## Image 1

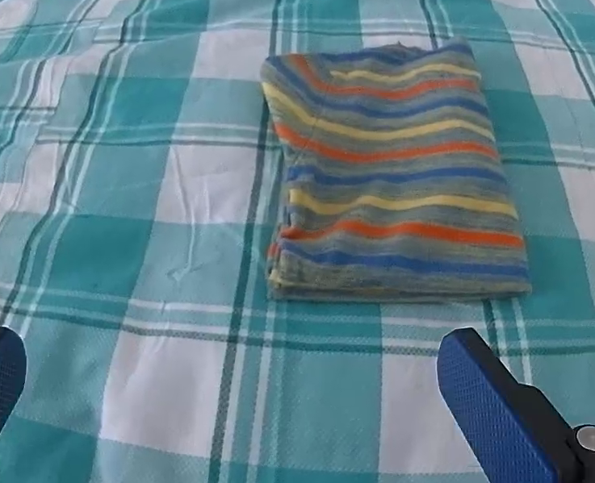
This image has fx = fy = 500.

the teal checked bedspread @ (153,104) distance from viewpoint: 0.429 m
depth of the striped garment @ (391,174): 0.378 m
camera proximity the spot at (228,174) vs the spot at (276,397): The spot at (276,397)
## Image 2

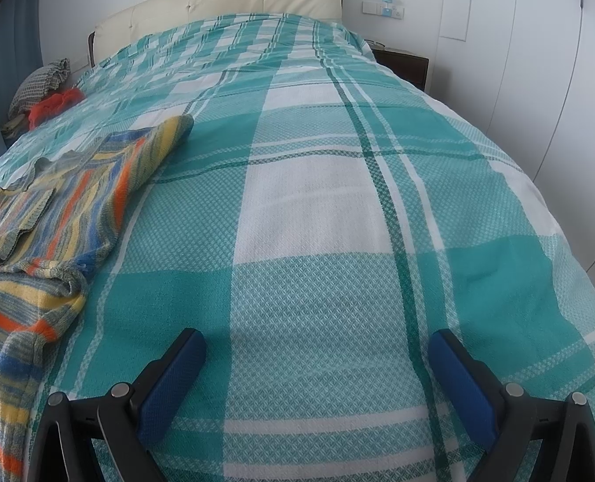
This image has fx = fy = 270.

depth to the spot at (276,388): 0.079 m
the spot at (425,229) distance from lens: 0.120 m
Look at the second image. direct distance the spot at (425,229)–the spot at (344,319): 0.062 m
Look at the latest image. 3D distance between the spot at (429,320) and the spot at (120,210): 0.172 m
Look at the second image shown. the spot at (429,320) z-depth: 0.091 m
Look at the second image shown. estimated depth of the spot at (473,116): 1.007 m
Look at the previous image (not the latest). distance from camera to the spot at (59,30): 0.504 m
